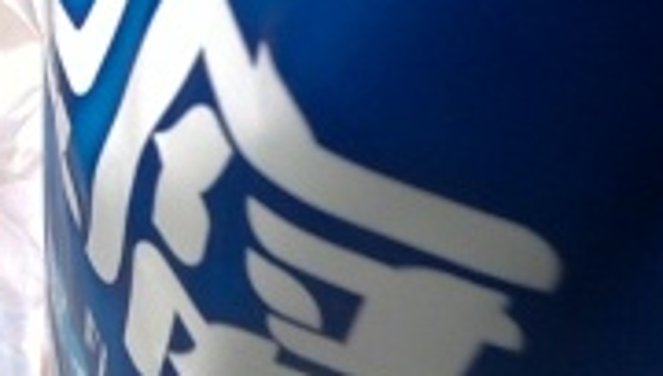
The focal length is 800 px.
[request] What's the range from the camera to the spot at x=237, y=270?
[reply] 51 mm
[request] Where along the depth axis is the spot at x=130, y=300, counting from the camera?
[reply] 65 mm
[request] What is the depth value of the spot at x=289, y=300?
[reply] 49 mm
